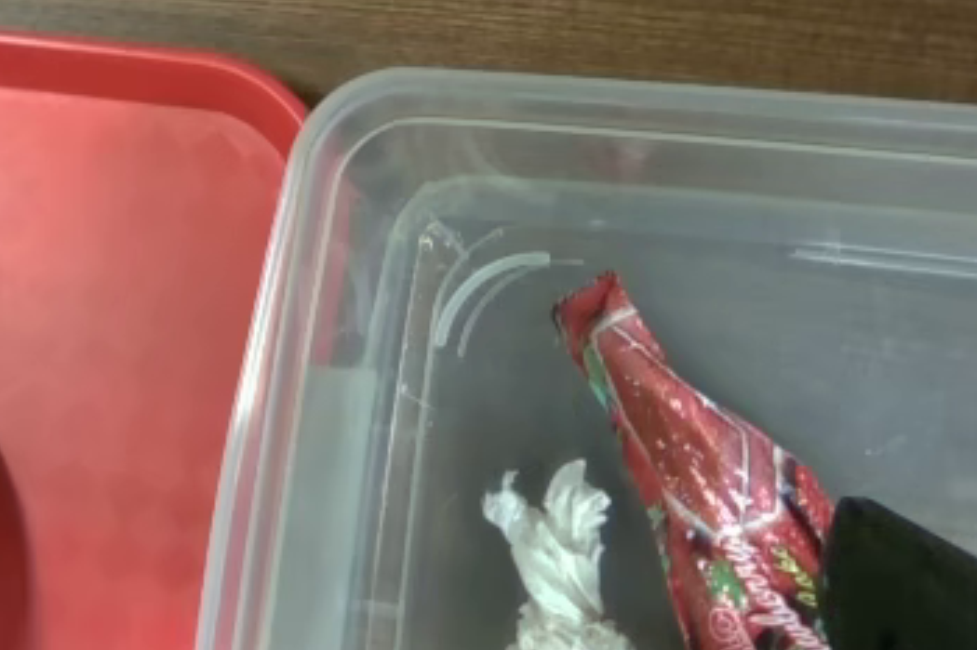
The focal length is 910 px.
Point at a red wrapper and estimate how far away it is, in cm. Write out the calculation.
Position in the image: (738, 503)
Opposite edges: (652, 520), (797, 464)
Apparent size = √((797 − 652)² + (520 − 464)²) = 155 px
Real size ≈ 3.7 cm
Depth = focal length × real size ÷ apparent size = 910 × 3.7 ÷ 155 = 21.7 cm
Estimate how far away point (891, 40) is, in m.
0.246
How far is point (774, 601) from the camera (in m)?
0.204
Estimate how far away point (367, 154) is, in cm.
16.1
